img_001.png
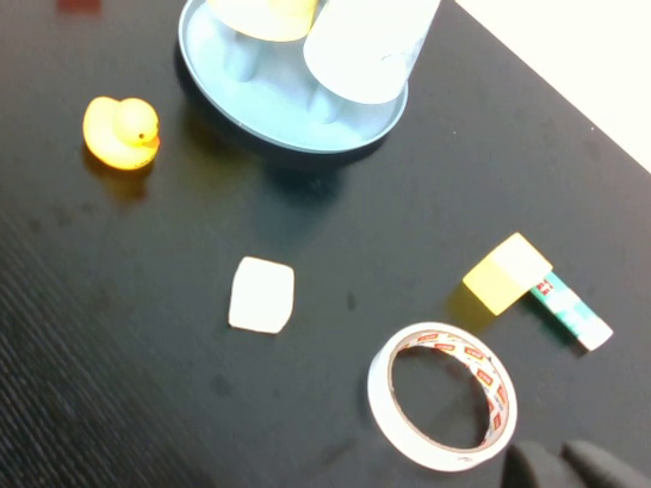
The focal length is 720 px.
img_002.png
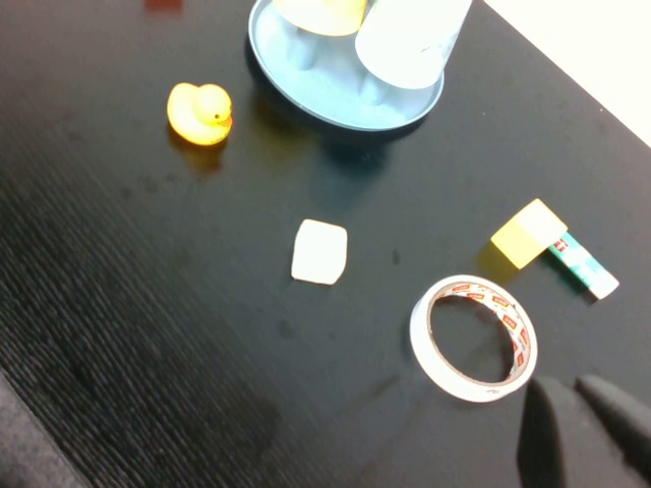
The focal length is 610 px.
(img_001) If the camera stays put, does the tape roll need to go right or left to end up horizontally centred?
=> Left.
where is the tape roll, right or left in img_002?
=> Right.
